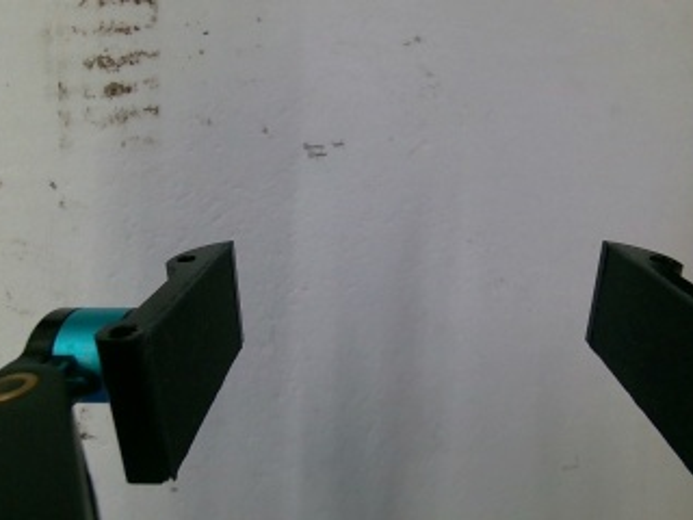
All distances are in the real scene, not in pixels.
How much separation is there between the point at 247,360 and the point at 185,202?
0.221 ft

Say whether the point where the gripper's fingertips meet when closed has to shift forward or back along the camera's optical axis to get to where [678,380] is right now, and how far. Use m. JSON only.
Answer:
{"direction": "back", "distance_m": 0.035}

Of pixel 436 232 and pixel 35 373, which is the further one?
pixel 436 232

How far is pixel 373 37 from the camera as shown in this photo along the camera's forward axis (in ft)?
0.612

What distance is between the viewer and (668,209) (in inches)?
7.27

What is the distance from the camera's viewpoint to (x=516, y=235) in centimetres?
18.6

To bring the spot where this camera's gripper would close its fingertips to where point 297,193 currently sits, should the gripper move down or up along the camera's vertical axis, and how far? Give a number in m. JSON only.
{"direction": "up", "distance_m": 0.034}

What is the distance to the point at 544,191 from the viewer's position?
0.186 m

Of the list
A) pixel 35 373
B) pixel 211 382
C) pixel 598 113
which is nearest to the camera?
pixel 35 373

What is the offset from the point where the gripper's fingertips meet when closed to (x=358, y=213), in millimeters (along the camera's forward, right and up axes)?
(75, -12, 26)

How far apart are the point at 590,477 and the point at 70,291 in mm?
224

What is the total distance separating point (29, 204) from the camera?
192 mm

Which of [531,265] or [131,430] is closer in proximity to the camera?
[131,430]

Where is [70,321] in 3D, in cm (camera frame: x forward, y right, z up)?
(8.4, -4.8, -1.1)

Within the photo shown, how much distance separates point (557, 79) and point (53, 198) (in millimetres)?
207

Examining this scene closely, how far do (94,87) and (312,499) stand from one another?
18.6cm

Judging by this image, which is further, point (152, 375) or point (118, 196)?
point (118, 196)

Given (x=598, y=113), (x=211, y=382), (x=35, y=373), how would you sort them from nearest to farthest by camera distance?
(x=35, y=373) → (x=211, y=382) → (x=598, y=113)

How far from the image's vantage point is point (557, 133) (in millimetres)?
185

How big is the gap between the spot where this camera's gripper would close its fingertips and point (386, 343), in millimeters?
80

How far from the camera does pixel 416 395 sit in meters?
0.189

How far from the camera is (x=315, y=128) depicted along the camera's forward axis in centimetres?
18.8

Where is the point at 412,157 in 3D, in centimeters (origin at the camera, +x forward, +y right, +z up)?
(18.7, 2.7, 4.1)

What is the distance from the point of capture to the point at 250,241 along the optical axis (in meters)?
0.189

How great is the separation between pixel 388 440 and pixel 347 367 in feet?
0.113

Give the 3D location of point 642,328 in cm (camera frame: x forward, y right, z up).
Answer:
(8.8, 5.8, -1.3)

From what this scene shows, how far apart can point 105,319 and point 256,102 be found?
12.7 cm
